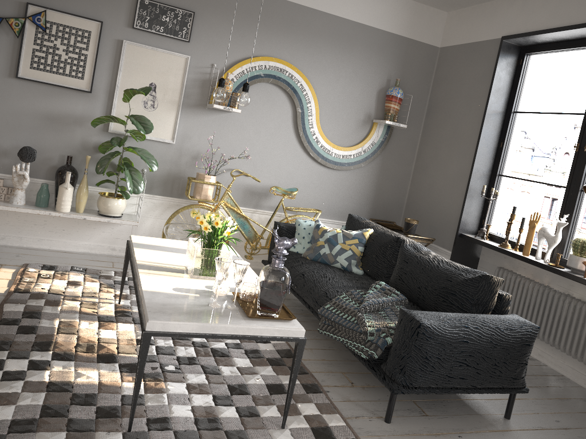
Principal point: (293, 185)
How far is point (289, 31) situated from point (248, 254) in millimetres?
2224

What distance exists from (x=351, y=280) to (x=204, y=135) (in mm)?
1996

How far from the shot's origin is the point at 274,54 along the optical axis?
484 cm

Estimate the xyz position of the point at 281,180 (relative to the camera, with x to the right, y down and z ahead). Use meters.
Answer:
(-0.12, -0.05, 5.06)

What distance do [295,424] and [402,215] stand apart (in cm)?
353

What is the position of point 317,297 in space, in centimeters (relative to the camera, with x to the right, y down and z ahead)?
(17, 77, 346)

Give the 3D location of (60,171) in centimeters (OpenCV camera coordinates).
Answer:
(-192, -11, 419)

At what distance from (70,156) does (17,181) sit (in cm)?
45

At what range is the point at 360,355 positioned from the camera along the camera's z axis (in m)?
2.76

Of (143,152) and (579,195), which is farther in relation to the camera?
(143,152)

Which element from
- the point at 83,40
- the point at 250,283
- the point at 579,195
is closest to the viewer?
the point at 250,283

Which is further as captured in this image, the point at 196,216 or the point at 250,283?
the point at 196,216

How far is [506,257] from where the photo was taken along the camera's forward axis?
4.54 metres

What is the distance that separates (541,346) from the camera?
4078 mm

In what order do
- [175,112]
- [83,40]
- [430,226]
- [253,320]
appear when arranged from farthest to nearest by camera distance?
[430,226] > [175,112] > [83,40] > [253,320]

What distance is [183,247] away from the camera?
3324 mm

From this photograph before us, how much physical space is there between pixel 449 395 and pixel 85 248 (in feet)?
10.5

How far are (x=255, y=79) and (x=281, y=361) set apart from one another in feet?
8.87

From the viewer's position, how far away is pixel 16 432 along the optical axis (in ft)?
6.45

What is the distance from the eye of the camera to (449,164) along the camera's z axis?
198 inches

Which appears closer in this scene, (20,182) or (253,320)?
(253,320)

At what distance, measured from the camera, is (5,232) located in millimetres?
4269

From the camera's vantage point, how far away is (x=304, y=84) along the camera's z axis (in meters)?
4.95
